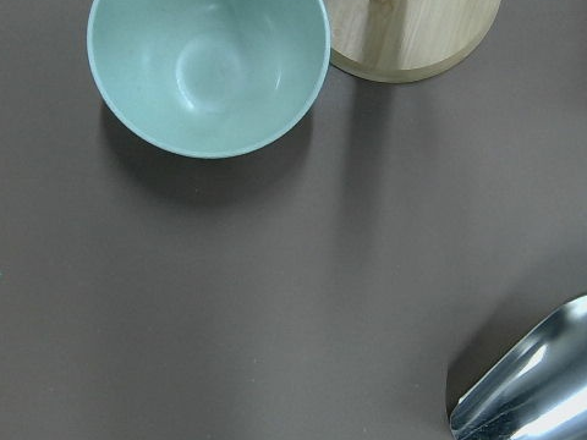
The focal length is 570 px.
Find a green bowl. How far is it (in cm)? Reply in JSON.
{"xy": [209, 33], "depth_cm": 36.2}
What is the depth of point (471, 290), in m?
0.37
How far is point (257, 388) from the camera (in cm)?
36.0
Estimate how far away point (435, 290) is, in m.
0.37
